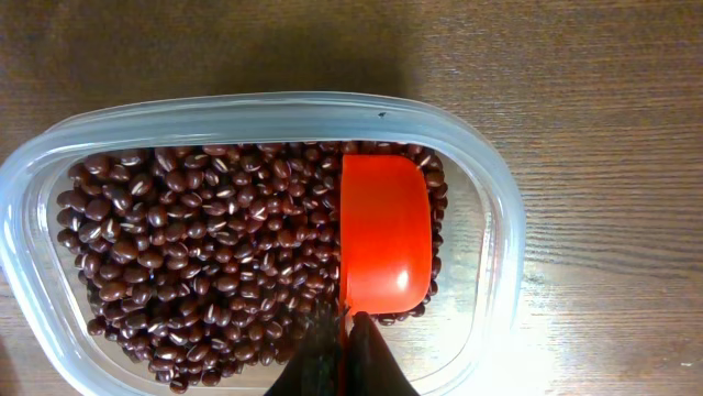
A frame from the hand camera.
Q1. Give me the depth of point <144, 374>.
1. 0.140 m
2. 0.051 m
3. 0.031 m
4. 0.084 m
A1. 1.

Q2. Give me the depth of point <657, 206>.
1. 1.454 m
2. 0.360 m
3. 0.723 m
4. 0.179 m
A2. 4.

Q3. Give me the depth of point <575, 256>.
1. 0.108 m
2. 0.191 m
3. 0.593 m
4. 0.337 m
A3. 2.

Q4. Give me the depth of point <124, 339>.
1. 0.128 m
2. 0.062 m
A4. 1.

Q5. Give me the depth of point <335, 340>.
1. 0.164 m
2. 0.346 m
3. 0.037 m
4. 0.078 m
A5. 4.

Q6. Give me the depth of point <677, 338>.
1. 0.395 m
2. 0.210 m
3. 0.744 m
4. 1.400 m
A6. 2.

